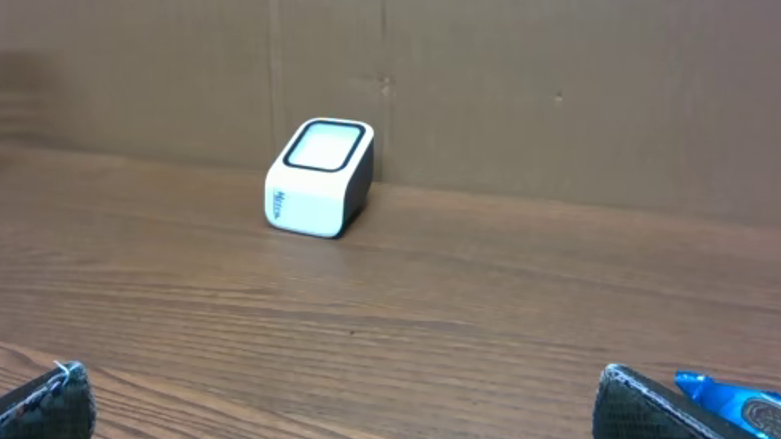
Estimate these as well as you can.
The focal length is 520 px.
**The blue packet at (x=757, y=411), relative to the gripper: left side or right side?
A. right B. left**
A.

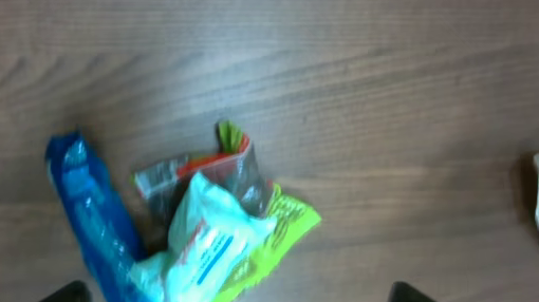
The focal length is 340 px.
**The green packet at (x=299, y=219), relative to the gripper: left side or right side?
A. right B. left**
A.

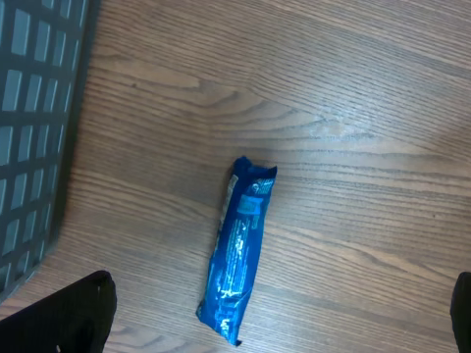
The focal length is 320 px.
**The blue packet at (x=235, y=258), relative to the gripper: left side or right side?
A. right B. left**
B.

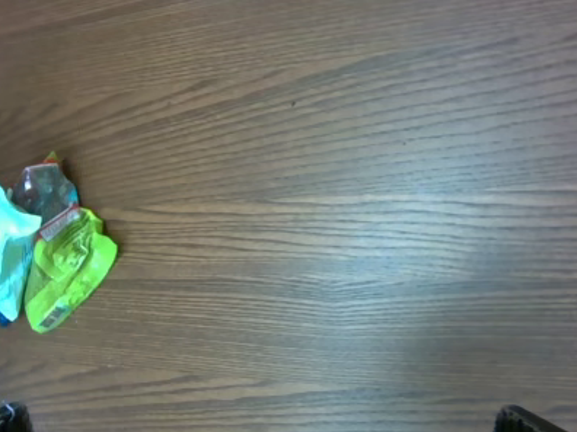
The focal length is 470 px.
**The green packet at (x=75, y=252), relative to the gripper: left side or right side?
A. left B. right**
A.

